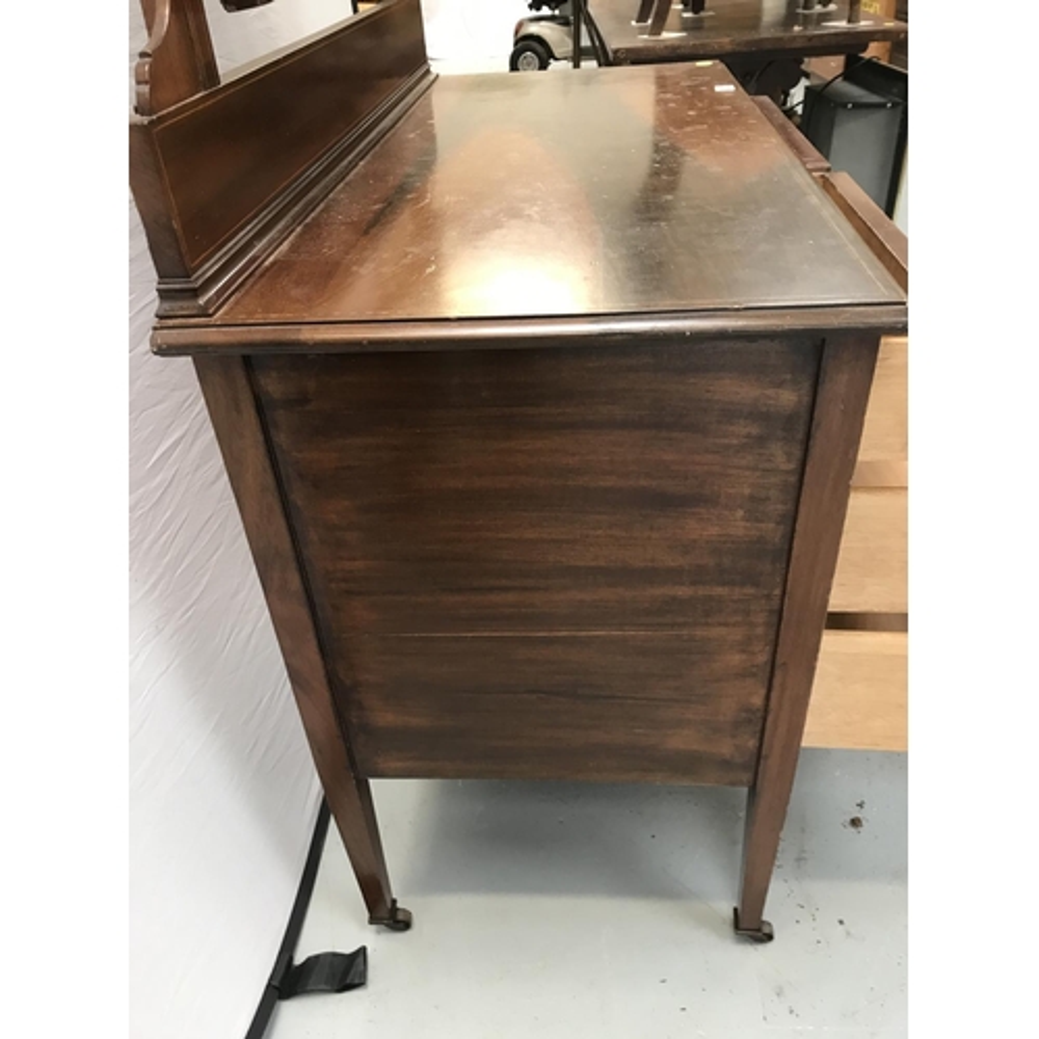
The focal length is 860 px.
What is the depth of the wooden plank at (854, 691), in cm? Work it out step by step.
Opposite edges: (854, 631), (854, 749)
Physical span ≈ 12.7 cm
Apparent span = 749 - 631 = 118 px
Distance = focal length · physical span / apparent span = 860 · 12.7 / 118 = 92.6 cm
